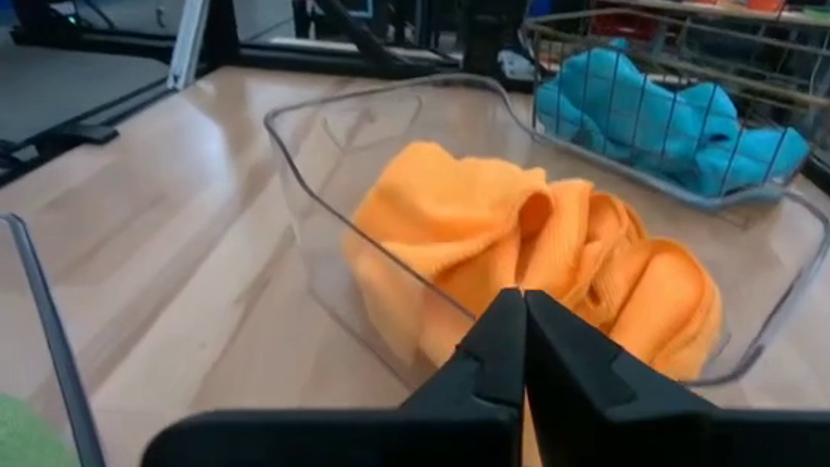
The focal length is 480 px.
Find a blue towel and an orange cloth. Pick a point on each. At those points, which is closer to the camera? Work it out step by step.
Blue towel: pixel (610, 110), depth: about 47.1 cm
Orange cloth: pixel (487, 229), depth: about 22.0 cm
Depths: 22.0 < 47.1
Closer to the camera: orange cloth
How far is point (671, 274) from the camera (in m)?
0.227
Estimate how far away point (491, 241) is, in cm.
20.8
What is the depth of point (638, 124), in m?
0.452
